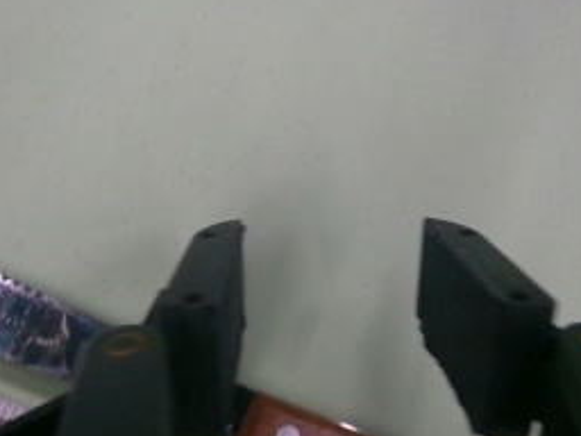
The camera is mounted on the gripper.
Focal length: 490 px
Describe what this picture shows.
Two dark gripper fingers are held open over a mostly bare, pale surface, with a few colourful shiny items partly visible along the lower edge.

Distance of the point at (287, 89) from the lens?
Somewhere near 148 millimeters.

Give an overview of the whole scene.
A black two-fingered gripper is open above a plain off-white surface, with nothing visible between its fingertips. At the lower left is a shiny, crinkled purple-blue item with a pinkish one partly in view below it, and a reddish-brown item with a pale spot is cut off at the bottom edge.

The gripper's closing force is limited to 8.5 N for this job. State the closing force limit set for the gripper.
8.5 N

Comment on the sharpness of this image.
Soft and slightly blurry

